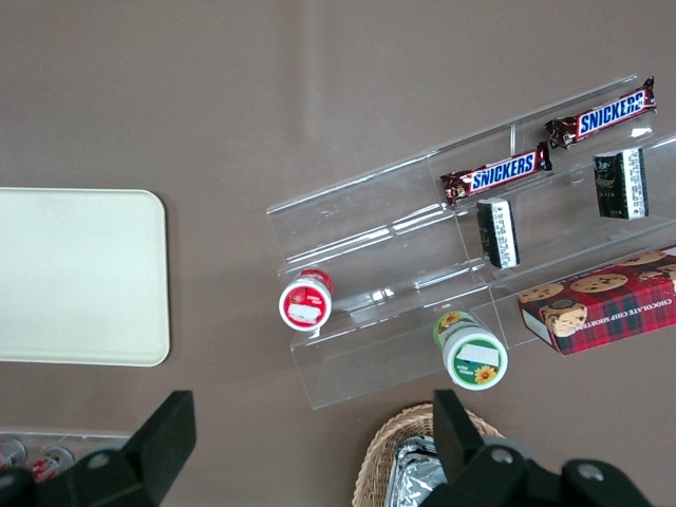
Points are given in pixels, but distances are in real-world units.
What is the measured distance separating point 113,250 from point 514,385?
1.972 ft

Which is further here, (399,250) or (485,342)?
(399,250)

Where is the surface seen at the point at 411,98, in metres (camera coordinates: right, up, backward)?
(0.088, 0.199, -0.549)

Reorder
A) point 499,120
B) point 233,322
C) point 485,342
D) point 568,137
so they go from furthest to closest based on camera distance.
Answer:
point 233,322, point 499,120, point 568,137, point 485,342

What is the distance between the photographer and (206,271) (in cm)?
59.8

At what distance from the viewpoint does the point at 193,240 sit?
59.3 cm

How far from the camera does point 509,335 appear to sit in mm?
505

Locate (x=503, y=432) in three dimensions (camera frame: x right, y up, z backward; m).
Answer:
(0.226, -0.259, -0.599)

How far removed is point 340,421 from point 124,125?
52.0 centimetres

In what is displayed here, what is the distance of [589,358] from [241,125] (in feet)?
1.886

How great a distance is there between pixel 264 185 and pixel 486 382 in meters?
0.377

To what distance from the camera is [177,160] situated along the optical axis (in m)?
0.580

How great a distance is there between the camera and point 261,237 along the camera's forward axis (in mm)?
585

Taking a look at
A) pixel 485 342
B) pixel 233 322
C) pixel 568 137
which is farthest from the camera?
pixel 233 322

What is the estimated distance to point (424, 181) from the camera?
1.836 feet

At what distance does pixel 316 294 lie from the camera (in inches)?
16.88

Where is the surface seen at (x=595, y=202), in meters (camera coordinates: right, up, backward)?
(0.330, 0.064, -0.556)

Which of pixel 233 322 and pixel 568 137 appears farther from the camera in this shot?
pixel 233 322

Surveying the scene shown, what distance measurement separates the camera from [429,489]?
20.35 inches

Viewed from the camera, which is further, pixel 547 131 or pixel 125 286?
pixel 125 286

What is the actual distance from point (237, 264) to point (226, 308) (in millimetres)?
67

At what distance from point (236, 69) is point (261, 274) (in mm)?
277

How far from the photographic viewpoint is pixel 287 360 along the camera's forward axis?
610 mm
